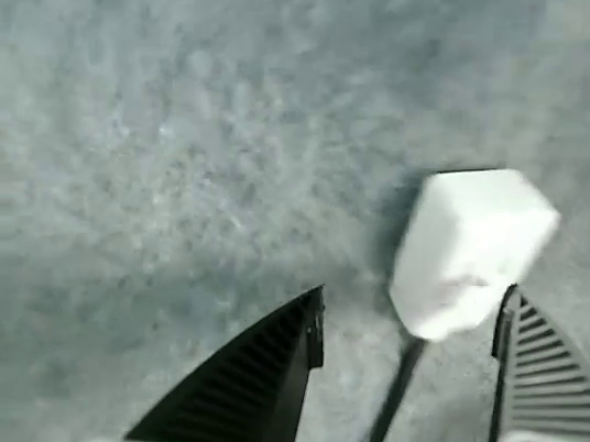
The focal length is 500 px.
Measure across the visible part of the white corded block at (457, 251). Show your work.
Actual size ≈ 5.6 cm
Edge pixels: (405, 326), (514, 170)
Size in the image = √((514 - 405)² + (326 - 170)²) = 190 px
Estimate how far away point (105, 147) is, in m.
0.12
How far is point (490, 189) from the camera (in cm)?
13.2
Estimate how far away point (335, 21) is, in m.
0.12
